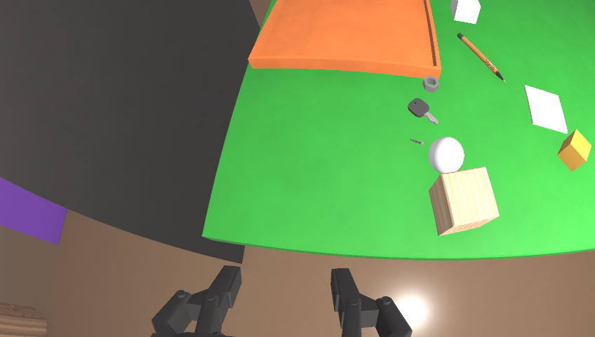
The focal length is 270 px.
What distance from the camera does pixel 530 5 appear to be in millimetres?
355

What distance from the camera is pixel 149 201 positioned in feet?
1.749

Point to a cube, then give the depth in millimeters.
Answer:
[462,201], 208 millimeters

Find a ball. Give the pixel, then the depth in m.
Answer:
(445, 155), 0.241 m

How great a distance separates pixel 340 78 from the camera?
0.350 m

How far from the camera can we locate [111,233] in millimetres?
1201

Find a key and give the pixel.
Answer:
(421,109)

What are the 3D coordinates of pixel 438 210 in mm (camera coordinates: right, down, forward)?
(137, 41, 240)

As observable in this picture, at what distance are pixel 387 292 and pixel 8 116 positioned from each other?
109.3 cm

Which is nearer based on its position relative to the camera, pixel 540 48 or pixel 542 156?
pixel 542 156

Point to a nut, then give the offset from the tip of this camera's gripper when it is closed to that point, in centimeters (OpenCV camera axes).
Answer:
[430, 87], offset (17.5, -16.3, 16.2)

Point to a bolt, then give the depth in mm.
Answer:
[417, 142], 288 mm

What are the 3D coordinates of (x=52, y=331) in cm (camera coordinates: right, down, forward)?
(-156.0, 104.1, 101.3)

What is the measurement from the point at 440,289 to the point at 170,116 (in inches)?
40.08

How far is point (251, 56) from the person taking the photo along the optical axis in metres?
0.374

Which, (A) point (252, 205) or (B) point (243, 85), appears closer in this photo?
(A) point (252, 205)

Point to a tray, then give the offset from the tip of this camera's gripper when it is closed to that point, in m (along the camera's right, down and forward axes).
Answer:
(350,37), offset (0.087, -0.259, 0.232)

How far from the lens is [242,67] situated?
94.8 centimetres

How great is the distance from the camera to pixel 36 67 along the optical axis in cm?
24.8

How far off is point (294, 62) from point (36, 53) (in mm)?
396

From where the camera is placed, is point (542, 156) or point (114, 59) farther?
point (114, 59)

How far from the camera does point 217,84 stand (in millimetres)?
792

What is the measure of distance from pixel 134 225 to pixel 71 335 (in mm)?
1394
